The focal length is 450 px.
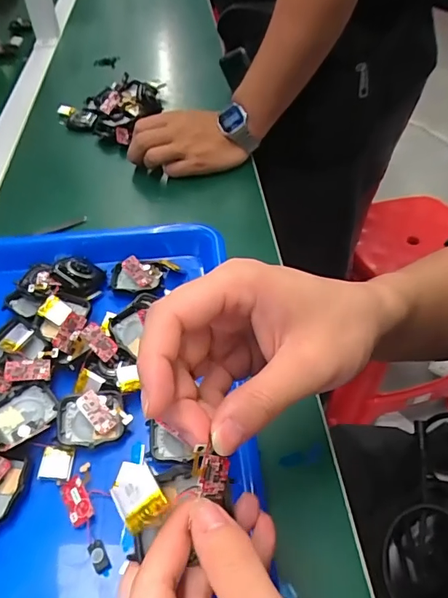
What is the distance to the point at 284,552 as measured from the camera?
10.50 inches

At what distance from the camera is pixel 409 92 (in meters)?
0.628

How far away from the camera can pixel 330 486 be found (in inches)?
11.49

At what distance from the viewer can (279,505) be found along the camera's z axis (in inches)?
11.26

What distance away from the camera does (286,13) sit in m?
0.386

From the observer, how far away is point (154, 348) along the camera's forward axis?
18.7cm

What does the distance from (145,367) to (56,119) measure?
55.4 centimetres

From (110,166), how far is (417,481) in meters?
0.496

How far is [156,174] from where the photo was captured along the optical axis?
542 millimetres

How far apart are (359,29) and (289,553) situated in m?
0.486

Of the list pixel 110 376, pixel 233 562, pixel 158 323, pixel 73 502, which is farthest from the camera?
pixel 110 376

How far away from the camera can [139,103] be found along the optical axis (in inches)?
23.50

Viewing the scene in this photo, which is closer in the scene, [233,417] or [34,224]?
[233,417]

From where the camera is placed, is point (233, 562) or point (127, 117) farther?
point (127, 117)

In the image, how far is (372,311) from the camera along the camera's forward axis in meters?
0.227

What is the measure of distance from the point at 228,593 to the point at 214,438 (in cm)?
5.6

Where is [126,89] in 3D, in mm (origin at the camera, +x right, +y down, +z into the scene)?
(-135, -290, 632)

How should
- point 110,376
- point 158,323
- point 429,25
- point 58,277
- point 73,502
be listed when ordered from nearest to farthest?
point 158,323 → point 73,502 → point 110,376 → point 58,277 → point 429,25

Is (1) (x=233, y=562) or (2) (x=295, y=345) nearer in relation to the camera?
(1) (x=233, y=562)

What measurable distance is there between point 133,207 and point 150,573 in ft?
1.598

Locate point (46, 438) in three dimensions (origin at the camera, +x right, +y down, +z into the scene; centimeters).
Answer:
(-11.5, 9.0, 29.3)

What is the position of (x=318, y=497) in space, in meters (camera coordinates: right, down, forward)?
(0.060, 0.126, 0.288)

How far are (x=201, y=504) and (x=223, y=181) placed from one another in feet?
1.317
